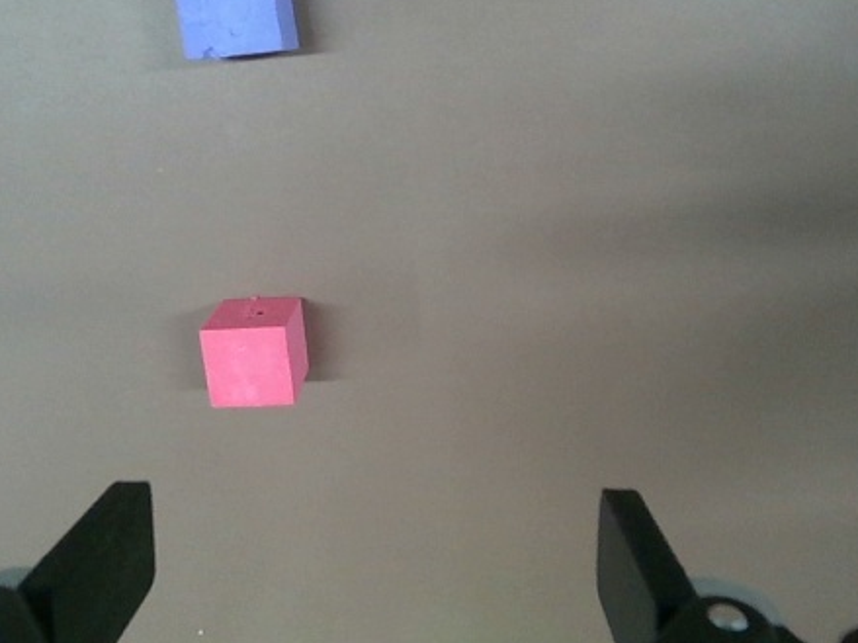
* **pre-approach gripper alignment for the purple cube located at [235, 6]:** Left by 10 cm / up by 18 cm
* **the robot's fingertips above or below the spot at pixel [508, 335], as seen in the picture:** Below
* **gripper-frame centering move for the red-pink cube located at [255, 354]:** Left by 11 cm / down by 4 cm
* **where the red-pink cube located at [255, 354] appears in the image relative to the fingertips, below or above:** Above
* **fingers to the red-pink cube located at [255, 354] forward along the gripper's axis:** 35 cm
